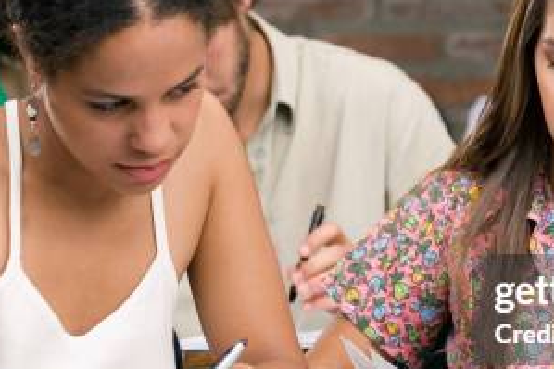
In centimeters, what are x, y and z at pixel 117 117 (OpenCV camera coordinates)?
(-18, -8, 365)

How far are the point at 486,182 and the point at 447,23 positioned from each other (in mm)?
3572

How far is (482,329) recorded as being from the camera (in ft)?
13.3

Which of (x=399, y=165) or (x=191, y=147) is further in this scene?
(x=399, y=165)

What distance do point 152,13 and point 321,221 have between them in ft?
6.32

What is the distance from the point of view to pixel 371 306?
4152 mm

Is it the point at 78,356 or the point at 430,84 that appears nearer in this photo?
the point at 78,356

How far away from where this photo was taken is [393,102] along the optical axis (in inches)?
237

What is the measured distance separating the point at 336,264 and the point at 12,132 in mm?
713

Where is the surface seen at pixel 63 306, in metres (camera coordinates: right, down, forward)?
(-0.26, 0.15, 3.92)

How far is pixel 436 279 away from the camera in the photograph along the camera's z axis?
412 centimetres

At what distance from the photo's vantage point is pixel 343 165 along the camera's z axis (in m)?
5.95

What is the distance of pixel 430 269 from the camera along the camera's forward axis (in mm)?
4127

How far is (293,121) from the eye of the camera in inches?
235

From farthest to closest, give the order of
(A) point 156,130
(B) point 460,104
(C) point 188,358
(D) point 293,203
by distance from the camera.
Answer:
(B) point 460,104, (D) point 293,203, (C) point 188,358, (A) point 156,130

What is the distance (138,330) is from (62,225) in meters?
0.16

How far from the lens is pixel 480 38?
7.69 metres

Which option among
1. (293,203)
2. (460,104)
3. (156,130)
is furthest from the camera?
(460,104)

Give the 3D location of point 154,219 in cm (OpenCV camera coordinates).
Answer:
(-16, 4, 407)

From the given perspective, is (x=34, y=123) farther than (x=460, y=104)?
No

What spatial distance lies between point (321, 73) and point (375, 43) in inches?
65.8

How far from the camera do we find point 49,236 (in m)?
3.94

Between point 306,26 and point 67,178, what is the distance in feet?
12.3
